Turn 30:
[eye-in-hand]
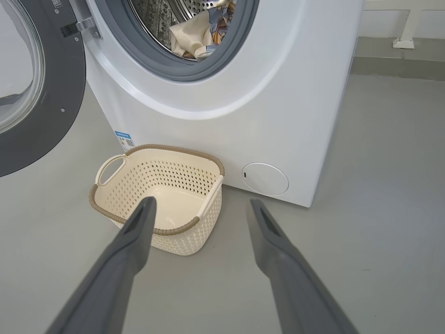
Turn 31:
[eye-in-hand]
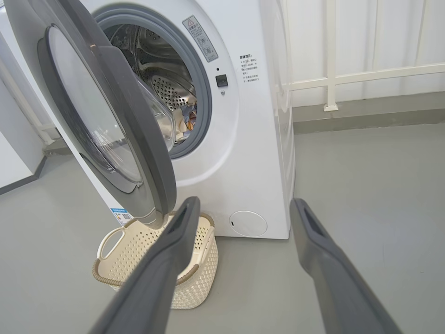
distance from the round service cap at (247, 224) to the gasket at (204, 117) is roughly 11.7 in
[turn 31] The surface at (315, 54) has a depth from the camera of 38.1 in.
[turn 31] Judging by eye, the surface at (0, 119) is 51.2 in from the camera.
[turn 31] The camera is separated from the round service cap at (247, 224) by 23.5 in.
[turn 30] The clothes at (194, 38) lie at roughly 17.5 in from the camera.
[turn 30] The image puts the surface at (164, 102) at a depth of 19.2 in.
